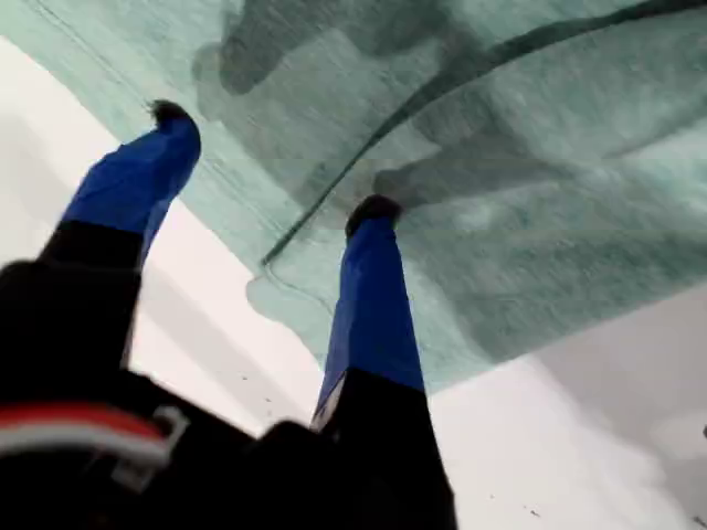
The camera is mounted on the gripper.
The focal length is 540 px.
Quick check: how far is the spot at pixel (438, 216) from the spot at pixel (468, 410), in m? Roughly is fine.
about 0.09 meters
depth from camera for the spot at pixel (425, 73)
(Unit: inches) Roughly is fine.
about 6 inches
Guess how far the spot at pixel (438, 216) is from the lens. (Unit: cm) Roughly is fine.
about 17 centimeters
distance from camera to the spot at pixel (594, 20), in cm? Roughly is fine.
about 13 centimeters
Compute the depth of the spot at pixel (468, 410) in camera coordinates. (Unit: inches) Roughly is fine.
about 9 inches
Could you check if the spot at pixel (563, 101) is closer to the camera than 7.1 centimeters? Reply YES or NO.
NO
